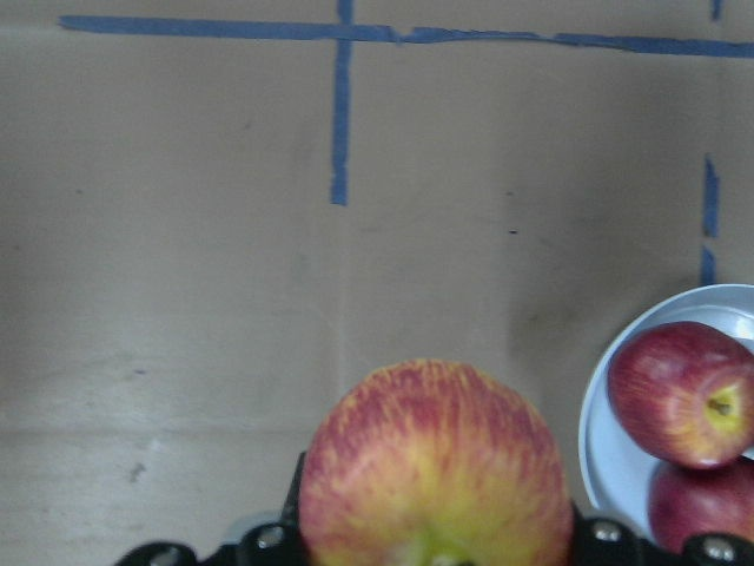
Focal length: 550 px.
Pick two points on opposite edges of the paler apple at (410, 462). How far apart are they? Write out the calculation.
True span ≈ 6.0 cm
Edges: (304, 462), (561, 462)
Apparent span = 561 - 304 = 257 px
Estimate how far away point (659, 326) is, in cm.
30.4
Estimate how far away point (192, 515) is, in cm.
33.2
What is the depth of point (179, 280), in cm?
32.6
